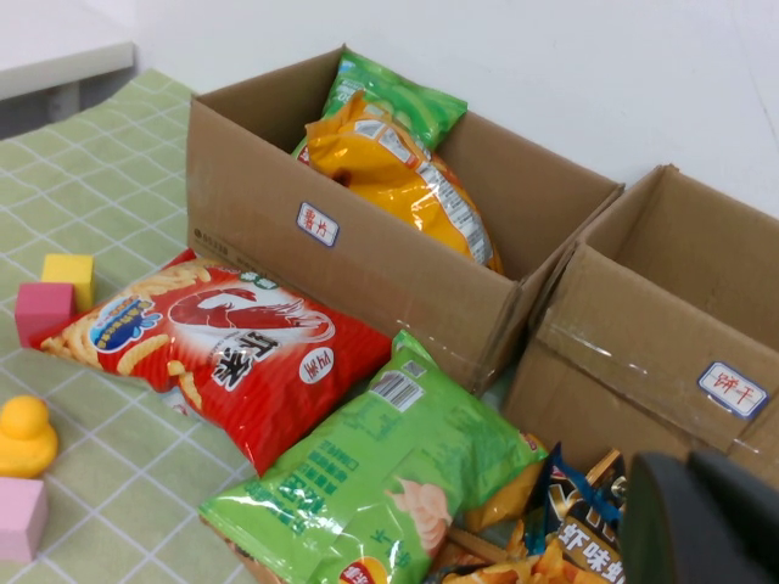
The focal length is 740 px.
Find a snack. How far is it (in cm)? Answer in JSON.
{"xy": [261, 359], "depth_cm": 48.3}
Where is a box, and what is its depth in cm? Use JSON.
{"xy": [377, 270], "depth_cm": 56.3}
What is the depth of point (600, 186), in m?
0.667
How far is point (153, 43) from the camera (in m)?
0.902
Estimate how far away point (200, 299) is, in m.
0.527
